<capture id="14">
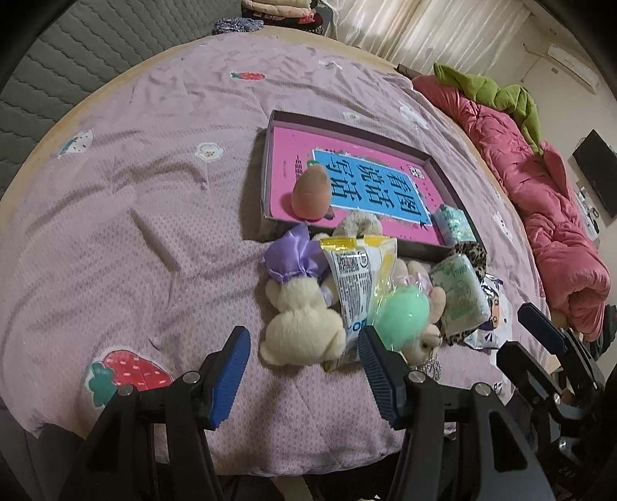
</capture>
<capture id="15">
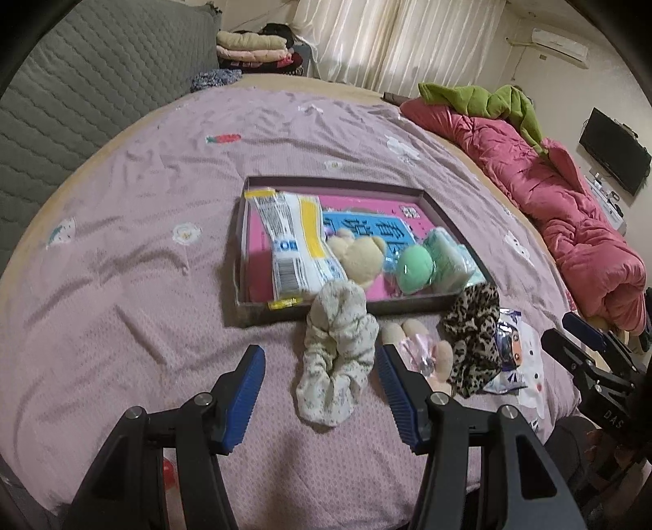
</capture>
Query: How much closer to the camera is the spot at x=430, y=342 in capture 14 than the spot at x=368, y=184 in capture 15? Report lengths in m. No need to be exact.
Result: 0.20
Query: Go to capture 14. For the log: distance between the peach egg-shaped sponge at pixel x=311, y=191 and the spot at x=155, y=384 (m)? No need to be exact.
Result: 0.21
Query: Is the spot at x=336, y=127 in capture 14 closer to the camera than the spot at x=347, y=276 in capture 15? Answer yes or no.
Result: No
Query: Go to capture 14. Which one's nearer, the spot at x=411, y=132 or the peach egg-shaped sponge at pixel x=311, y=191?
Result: peach egg-shaped sponge at pixel x=311, y=191
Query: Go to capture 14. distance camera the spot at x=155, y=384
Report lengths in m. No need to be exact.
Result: 0.14
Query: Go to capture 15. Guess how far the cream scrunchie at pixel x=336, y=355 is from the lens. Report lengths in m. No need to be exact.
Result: 0.20
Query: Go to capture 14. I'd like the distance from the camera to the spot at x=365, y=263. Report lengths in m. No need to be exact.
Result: 0.17
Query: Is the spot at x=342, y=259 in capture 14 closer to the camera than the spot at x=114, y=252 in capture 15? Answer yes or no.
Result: Yes
